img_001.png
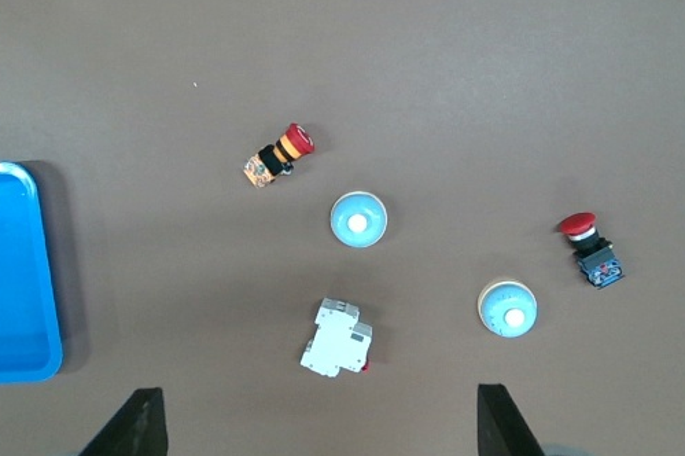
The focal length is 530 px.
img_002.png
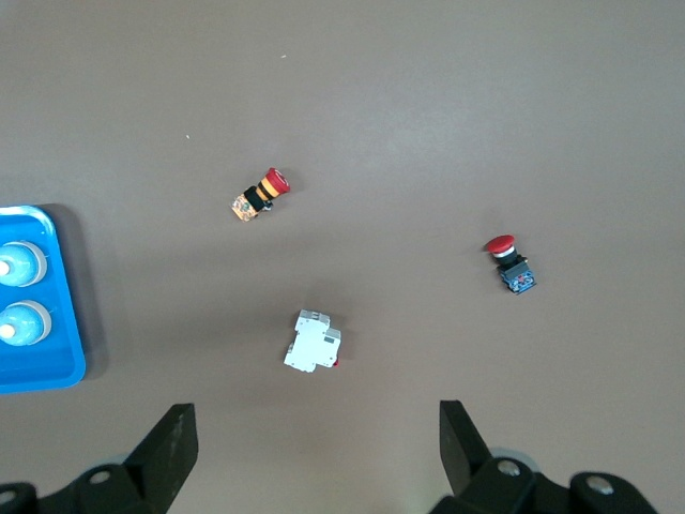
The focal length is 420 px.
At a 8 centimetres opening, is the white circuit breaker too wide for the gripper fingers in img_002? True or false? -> false
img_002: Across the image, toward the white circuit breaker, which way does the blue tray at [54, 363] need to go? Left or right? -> right
